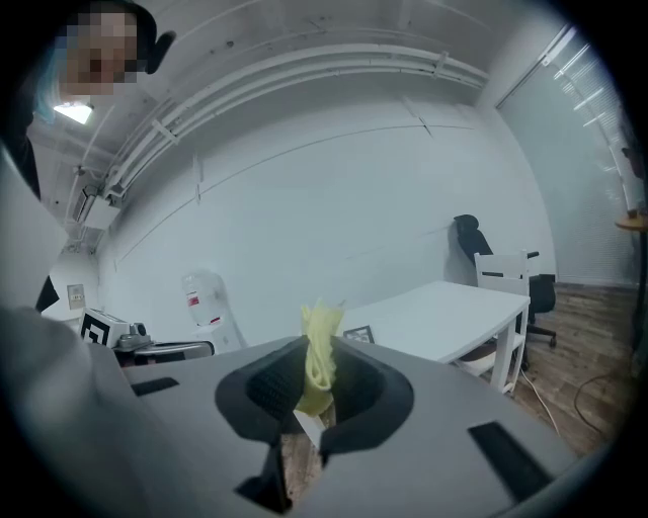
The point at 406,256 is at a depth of 110 cm.
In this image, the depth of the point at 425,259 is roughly 108 cm.
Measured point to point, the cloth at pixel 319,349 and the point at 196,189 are 197 cm apart.
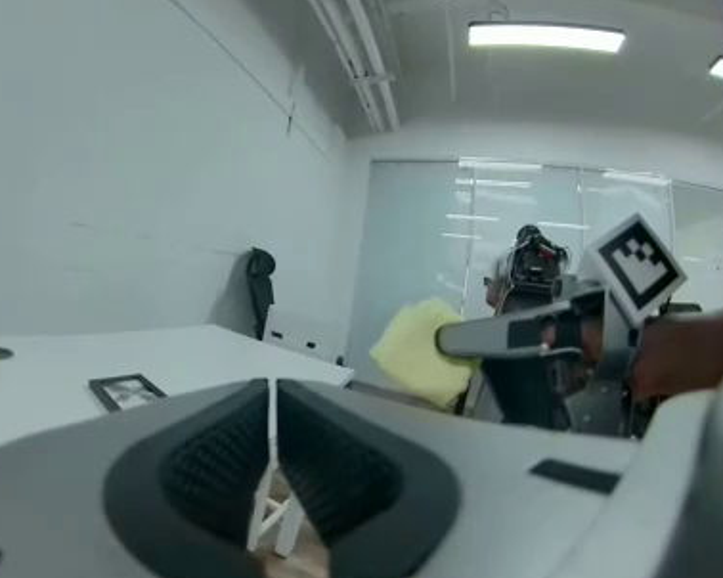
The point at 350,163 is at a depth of 298 cm.
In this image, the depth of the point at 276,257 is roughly 189 cm.
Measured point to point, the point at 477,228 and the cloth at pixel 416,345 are 283 cm apart.
